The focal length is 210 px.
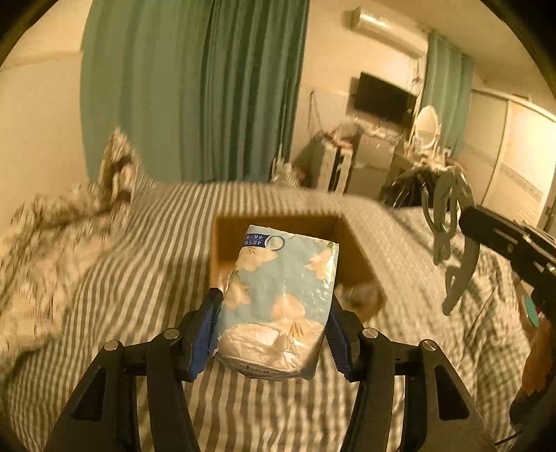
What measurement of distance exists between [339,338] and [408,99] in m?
2.615

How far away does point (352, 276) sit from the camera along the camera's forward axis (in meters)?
0.316

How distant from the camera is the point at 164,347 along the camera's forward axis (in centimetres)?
6.5

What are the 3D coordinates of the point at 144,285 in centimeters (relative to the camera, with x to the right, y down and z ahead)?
(-20.0, 7.6, 29.5)

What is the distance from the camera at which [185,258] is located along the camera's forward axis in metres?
0.380

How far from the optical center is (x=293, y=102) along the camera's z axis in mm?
1797

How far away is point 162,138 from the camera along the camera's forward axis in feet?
3.531

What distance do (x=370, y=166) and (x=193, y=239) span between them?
6.023 ft

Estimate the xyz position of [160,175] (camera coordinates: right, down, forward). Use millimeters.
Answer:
(-682, -387, 1170)

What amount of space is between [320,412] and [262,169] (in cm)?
223.7

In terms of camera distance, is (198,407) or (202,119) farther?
(202,119)

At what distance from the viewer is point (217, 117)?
1.855 metres

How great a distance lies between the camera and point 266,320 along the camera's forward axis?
0.282 ft

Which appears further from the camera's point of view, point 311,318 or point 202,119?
point 202,119

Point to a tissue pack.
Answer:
(281, 296)

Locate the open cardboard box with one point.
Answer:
(222, 243)

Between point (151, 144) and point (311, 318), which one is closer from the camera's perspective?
point (311, 318)

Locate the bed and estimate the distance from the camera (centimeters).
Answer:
[104,264], 29.2 centimeters

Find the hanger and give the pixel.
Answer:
[444, 222]

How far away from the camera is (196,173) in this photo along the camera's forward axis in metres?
1.951

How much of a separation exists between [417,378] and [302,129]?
7.311 feet
